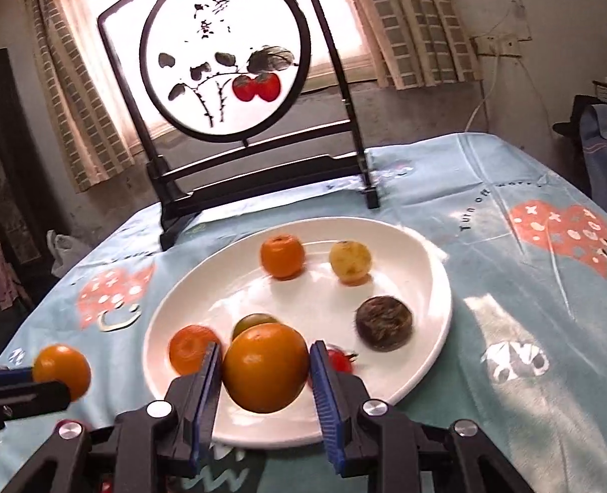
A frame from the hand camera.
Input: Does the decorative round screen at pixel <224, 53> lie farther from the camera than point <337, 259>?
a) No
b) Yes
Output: b
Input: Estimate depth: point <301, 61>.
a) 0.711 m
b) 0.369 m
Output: b
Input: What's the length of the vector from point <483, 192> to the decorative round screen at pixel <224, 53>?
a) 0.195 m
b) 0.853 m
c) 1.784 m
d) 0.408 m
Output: d
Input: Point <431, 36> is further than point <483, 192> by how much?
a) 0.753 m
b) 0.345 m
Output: b
